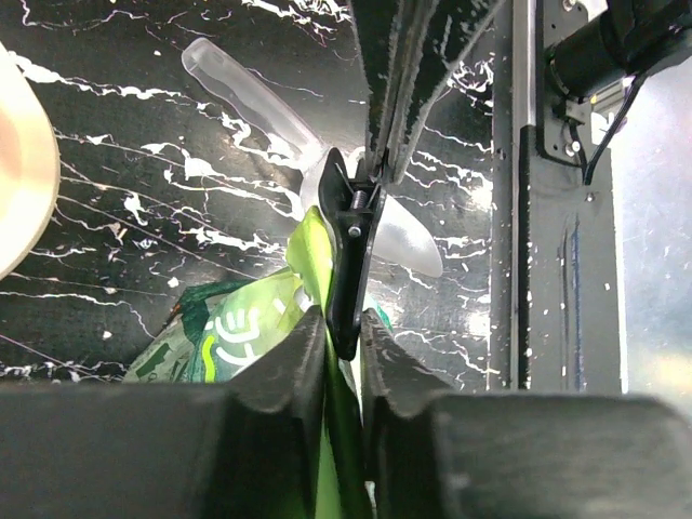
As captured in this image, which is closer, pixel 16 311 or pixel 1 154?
pixel 1 154

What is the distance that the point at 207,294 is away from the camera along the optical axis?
10.10 inches

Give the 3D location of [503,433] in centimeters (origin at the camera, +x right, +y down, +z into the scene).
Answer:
(1.2, 1.3, 3.2)

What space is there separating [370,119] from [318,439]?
93 mm

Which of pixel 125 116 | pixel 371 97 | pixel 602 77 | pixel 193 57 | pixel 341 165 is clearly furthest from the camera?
pixel 602 77

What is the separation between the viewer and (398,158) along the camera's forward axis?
0.464ft

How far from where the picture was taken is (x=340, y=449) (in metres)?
0.11

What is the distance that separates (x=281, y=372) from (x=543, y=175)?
1.324ft

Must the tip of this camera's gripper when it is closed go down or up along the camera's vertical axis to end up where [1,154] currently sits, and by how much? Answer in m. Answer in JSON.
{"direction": "up", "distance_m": 0.064}

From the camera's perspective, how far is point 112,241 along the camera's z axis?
26.1cm

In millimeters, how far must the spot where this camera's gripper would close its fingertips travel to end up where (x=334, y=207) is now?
39

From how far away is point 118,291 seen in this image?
0.848ft

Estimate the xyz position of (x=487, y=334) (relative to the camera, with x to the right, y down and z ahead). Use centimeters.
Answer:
(12.0, 6.1, 36.2)

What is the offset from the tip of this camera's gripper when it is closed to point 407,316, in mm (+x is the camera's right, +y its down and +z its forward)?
(49, 23, 186)

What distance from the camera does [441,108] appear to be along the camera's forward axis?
38.1 centimetres

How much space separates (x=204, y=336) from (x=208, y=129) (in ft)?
0.59

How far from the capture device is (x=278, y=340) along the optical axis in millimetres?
158

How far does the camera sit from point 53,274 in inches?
9.71

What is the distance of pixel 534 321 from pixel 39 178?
378 mm

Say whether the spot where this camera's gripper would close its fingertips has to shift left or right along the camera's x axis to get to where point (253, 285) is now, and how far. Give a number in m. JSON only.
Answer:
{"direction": "left", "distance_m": 0.035}

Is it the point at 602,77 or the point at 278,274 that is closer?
the point at 278,274

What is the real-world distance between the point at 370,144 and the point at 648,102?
53.5 centimetres

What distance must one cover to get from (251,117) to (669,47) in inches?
13.25

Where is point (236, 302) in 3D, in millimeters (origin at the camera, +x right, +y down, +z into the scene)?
(-45, 16, 169)

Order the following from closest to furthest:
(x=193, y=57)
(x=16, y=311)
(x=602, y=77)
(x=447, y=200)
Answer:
1. (x=16, y=311)
2. (x=193, y=57)
3. (x=447, y=200)
4. (x=602, y=77)

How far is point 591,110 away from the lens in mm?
449

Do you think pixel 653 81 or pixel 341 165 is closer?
pixel 341 165
